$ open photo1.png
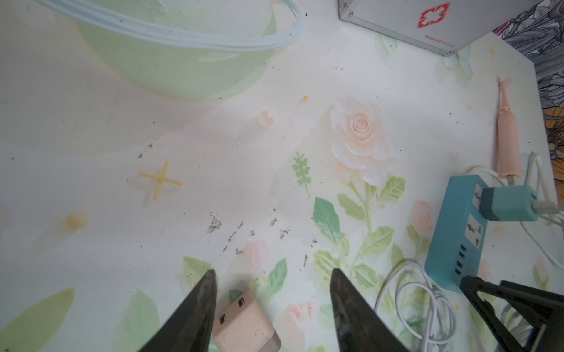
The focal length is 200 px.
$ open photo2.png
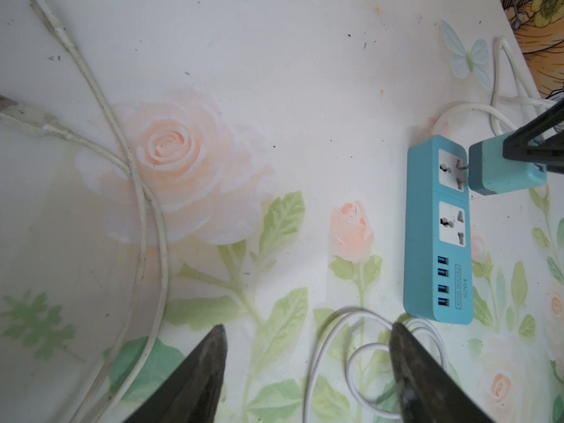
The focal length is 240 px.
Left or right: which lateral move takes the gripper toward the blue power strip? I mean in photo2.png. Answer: right
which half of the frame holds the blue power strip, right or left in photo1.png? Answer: right
